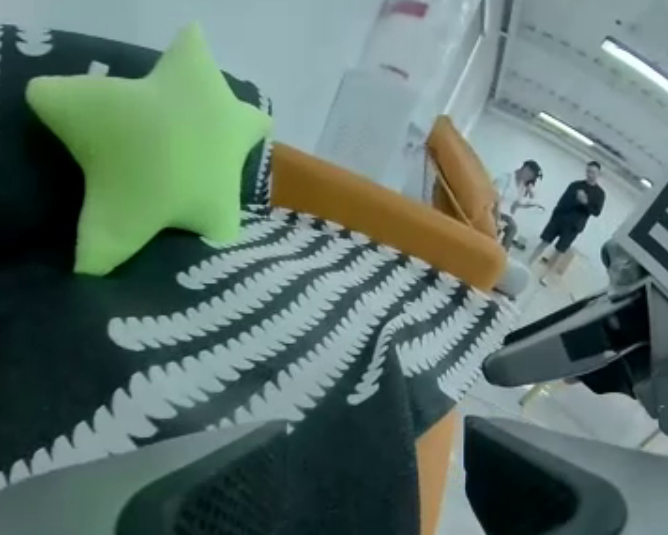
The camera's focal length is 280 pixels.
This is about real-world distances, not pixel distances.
I'm wondering how far the spot at 396,196 is from the spot at 314,62. Answer: about 540mm
I'm wondering how far the spot at 263,89 is from the spot at 539,348. Answer: about 814mm
I'm wondering how far the spot at 633,295 is from the spot at 543,370. Answer: about 77mm
whats closer to the camera the spot at 338,104 or the spot at 396,196 Answer: the spot at 396,196
Tell me whether the spot at 543,370 is closer to the camera than the spot at 263,89. Answer: yes
